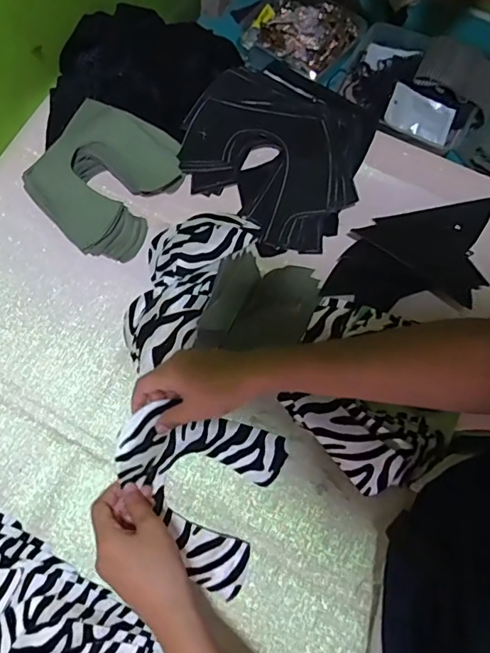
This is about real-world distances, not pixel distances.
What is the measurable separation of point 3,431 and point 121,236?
0.809 ft

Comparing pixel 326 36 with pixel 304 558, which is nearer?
pixel 304 558

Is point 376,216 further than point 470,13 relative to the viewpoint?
No

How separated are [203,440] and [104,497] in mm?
118

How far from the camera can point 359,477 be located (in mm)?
536

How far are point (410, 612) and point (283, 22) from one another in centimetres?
79.1

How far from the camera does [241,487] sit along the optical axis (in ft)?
1.71

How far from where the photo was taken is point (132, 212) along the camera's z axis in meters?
0.58

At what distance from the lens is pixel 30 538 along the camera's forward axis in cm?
47.2

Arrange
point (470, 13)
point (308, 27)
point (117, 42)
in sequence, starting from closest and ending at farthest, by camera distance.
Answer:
point (117, 42), point (308, 27), point (470, 13)

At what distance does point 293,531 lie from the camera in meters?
0.52

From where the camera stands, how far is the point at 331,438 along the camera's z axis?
531mm

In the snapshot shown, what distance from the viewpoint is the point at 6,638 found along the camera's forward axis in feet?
1.45

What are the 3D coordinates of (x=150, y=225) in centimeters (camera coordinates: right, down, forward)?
(-11.8, -12.5, 58.2)

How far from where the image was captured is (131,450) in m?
0.46

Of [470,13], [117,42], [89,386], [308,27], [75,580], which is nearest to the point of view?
[75,580]

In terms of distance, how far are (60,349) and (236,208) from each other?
0.875 ft

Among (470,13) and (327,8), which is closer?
(327,8)

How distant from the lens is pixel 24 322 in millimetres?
528

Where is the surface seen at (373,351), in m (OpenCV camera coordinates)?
(0.094, 0.015, 0.411)

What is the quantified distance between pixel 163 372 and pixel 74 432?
0.469 feet

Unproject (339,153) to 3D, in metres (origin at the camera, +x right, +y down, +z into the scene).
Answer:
(0.108, -0.212, 0.606)

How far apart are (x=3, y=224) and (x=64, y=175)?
3.77 inches
